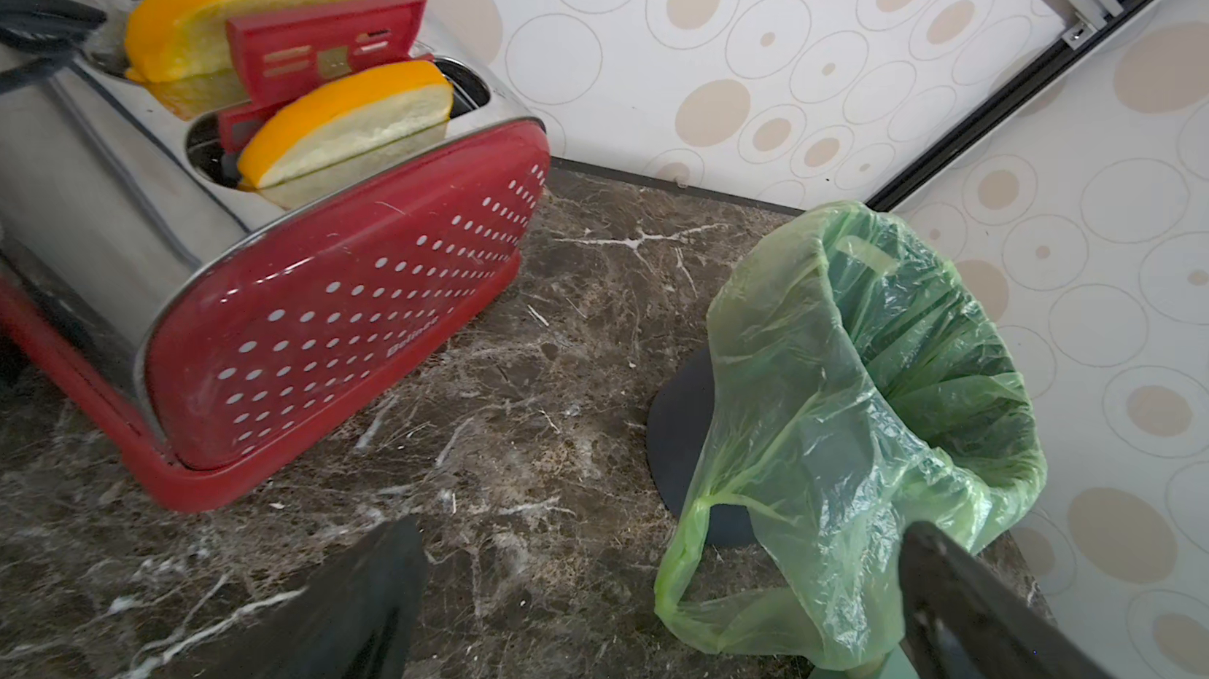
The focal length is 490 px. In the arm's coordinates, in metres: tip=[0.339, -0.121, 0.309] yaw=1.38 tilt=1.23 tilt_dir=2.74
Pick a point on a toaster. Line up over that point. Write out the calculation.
Toaster: pixel (221, 314)
Spot straight below the gripper: (406, 657)
Gap right in the image: about -0.121 m
Gap up in the image: about 0.087 m
Image right, in the arm's axes = (cos(yaw), sin(yaw)) = (cos(1.38), sin(1.38)) = (0.190, 0.982)
Image up, in the arm's axes = (-sin(yaw), cos(yaw)) = (-0.982, 0.190)
Move = gap right * image right + gap up * image up = -0.121 * (0.190, 0.982) + 0.087 * (-0.982, 0.190) = (-0.108, -0.102) m
Target = tip + move = (0.339, -0.121) + (-0.108, -0.102) = (0.231, -0.223) m
Length of the move = sqrt((-0.108)^2 + (-0.102)^2) = 0.149 m
Lined up to begin with (within 0.02 m)? 0.149 >= 0.02, so no
